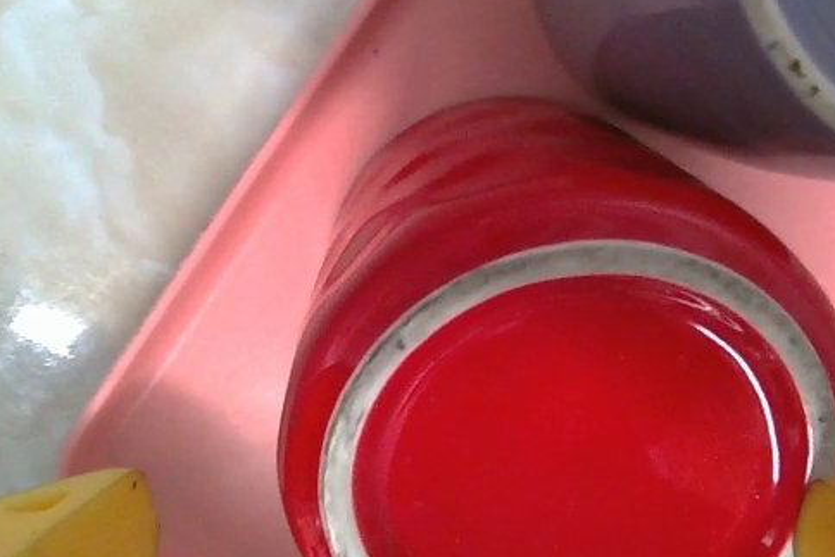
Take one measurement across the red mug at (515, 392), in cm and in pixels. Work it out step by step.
Actual span: about 6.8 cm
Edges: (309, 326), (805, 486)
Apparent span = sqrt((805 - 309)^2 + (486 - 326)^2) = 521 px
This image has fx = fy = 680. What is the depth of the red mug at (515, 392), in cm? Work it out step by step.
Depth = focal length * actual span / apparent span = 680 * 6.8 / 521 = 8.9 cm
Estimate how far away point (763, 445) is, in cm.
8.7
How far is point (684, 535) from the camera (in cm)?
9.1
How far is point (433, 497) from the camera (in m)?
0.09
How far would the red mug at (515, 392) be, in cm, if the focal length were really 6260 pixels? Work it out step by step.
Depth = focal length * actual span / apparent span = 6260 * 6.8 / 521 = 81.7 cm
